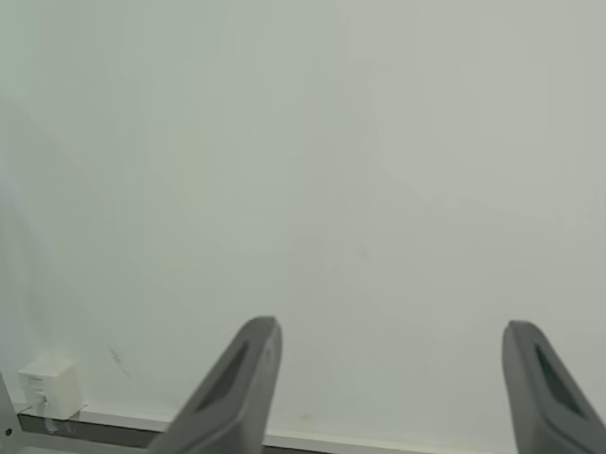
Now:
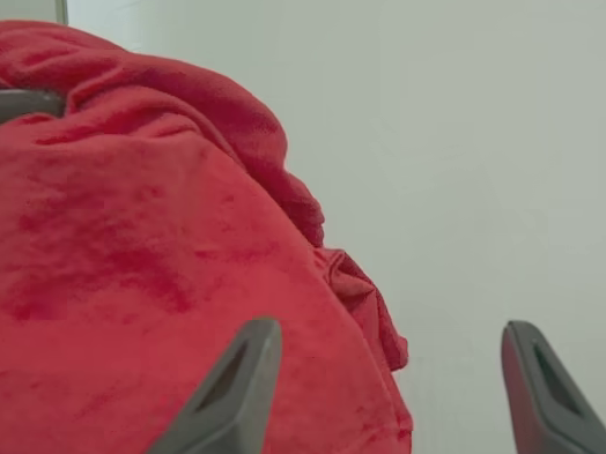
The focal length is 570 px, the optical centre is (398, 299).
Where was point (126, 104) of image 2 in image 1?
moved
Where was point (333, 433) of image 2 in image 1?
moved
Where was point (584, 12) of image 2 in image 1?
out of view
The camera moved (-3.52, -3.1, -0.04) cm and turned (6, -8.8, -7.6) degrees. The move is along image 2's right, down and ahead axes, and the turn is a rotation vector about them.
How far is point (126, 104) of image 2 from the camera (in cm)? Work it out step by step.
In image 1: it moved, so can't triangulate
Depth ≈ 16.7 cm
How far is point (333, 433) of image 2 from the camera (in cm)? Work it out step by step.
In image 1: it moved, so can't triangulate
Depth ≈ 17.5 cm
